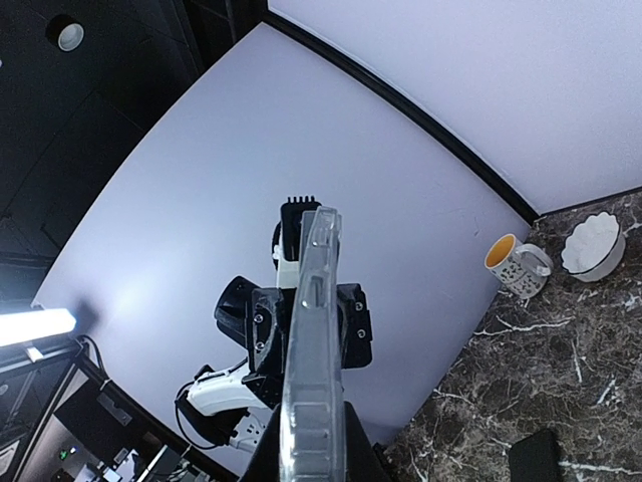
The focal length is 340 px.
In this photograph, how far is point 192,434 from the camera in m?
0.70

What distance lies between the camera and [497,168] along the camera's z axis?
2.616ft

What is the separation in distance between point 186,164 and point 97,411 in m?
0.71

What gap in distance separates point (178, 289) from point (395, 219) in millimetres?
533

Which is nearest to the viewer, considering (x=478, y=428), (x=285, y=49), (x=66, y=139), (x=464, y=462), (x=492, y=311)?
(x=464, y=462)

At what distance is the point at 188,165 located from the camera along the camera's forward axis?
30.48 inches

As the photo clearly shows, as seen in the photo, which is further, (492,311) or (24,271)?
(24,271)

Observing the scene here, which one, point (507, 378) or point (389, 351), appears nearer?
point (507, 378)

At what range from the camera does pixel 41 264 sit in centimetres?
292.8

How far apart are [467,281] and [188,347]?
0.69m

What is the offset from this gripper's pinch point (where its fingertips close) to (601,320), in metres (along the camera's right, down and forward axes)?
(0.449, 0.070, 0.298)

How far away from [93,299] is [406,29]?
950 millimetres

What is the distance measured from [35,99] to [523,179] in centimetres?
315.6

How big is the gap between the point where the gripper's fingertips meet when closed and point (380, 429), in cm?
77.4

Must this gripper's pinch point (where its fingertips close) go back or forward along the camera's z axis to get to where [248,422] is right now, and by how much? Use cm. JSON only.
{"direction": "forward", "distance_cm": 43.7}

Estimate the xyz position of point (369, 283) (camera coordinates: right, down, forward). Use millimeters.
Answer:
(133, 95, 777)

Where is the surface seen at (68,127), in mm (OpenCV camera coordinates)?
(-2212, -1044, 2471)

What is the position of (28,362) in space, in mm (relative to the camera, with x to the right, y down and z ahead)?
(-541, 229, 474)

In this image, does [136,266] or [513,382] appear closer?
[513,382]

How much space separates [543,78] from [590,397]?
532 millimetres

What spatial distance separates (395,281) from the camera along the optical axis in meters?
0.78

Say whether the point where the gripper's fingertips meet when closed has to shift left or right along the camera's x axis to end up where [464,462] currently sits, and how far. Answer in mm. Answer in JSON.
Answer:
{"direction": "right", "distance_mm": 257}

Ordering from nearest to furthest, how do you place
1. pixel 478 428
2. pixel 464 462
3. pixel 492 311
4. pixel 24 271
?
pixel 464 462
pixel 478 428
pixel 492 311
pixel 24 271

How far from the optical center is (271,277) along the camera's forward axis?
759 mm

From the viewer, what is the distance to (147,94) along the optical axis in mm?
3150

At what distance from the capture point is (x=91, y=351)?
27.47 inches

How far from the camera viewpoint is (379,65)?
78.8 centimetres
